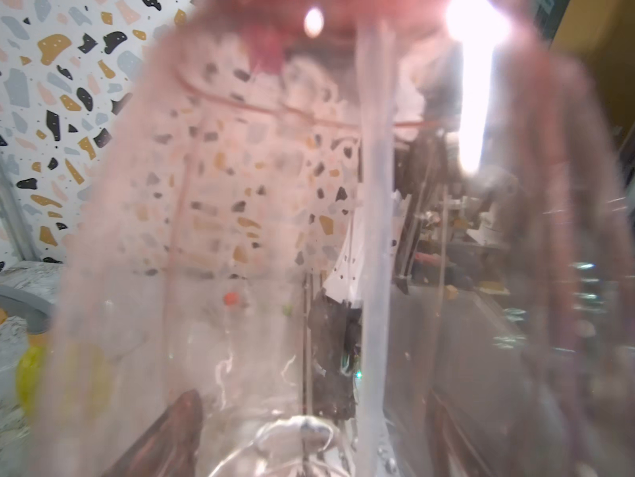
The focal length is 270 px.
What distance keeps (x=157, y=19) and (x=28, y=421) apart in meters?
0.667

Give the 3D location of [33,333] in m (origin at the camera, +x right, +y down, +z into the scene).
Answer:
(-0.368, 0.115, 0.336)

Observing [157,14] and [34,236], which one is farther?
[34,236]

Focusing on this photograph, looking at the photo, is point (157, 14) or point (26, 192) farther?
point (26, 192)

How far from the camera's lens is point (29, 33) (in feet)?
1.728

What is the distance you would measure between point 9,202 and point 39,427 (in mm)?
610

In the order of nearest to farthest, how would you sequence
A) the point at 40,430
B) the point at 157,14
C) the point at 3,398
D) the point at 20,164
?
the point at 40,430 → the point at 3,398 → the point at 157,14 → the point at 20,164

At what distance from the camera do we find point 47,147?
2.003ft

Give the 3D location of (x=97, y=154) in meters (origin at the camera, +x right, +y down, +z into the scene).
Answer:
(-0.514, -0.182, 0.623)

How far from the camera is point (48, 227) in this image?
0.673m

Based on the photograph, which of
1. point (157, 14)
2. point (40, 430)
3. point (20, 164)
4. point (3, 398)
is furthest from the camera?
point (20, 164)

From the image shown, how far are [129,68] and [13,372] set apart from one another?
22.00 inches

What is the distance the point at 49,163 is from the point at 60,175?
0.100 ft

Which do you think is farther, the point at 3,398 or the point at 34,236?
the point at 34,236

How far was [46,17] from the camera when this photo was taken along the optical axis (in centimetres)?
51.9

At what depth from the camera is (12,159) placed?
0.615 meters

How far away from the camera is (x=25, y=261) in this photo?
680mm

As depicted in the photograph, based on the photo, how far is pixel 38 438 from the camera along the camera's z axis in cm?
29.7

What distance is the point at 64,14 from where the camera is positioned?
52.0 centimetres

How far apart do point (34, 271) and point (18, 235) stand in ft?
0.374

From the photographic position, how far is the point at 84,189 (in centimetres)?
65.0

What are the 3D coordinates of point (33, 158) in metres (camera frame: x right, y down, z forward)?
(-0.657, -0.172, 0.617)

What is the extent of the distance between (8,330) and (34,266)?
228 millimetres
